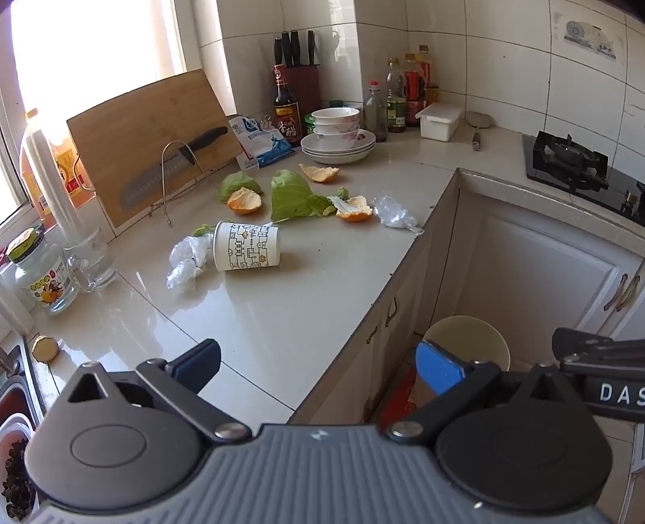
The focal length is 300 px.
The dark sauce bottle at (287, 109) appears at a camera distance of 29 inches.
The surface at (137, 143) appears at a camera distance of 19 inches.
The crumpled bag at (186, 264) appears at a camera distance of 16 inches.
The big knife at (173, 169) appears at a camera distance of 22 inches.
